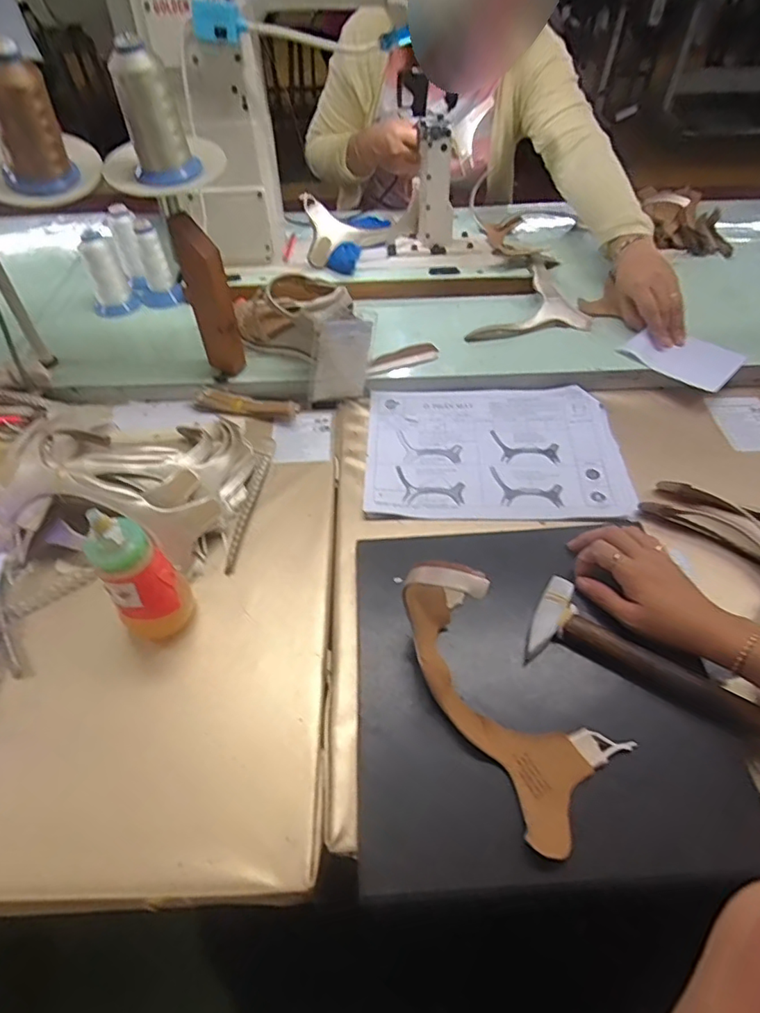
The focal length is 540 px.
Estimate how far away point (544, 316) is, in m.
0.768
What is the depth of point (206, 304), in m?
0.645
